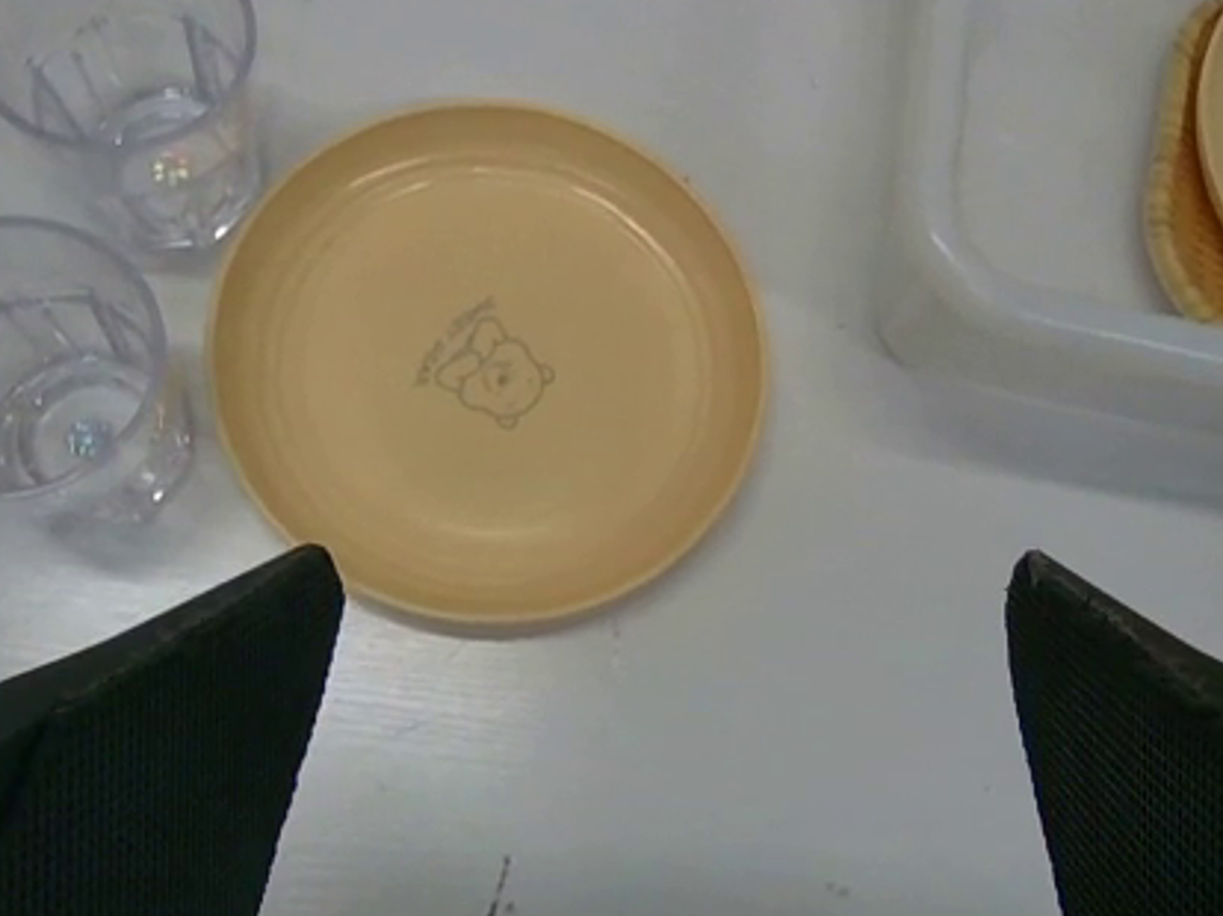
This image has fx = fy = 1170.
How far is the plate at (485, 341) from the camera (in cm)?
42.4
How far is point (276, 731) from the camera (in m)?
0.13
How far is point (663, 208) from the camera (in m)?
0.45
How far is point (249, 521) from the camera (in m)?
0.40
